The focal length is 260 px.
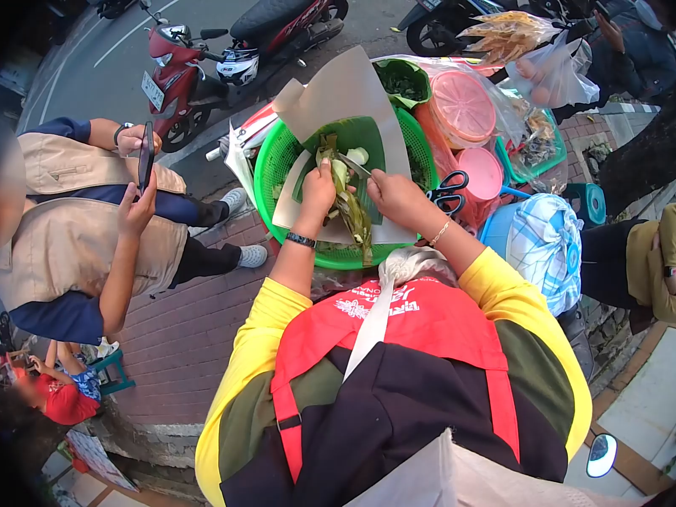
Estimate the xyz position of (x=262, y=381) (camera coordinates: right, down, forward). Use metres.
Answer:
(-0.078, 0.128, 0.230)

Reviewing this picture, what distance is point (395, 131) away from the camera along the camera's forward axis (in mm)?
427

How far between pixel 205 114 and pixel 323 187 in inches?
65.11

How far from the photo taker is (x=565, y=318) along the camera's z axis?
1.743ft

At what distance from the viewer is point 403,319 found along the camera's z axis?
0.262 metres

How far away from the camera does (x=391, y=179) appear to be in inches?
15.78

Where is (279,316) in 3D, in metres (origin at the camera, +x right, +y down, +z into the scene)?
(-0.090, 0.096, 0.384)

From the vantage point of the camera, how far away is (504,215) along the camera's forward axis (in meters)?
0.472

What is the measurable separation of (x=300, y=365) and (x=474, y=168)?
1.702ft

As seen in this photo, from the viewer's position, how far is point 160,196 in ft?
1.882

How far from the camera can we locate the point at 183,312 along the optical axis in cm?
147.7

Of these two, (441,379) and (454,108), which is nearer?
(441,379)

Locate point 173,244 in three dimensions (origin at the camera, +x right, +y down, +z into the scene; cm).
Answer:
(-44.9, -2.3, 60.1)

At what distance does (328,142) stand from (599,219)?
1.535 m

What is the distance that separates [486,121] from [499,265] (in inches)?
13.31

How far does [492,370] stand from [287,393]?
7.06 inches

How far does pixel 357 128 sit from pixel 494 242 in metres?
0.373

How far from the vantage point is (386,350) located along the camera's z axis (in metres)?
0.194

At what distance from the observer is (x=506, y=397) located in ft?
0.485
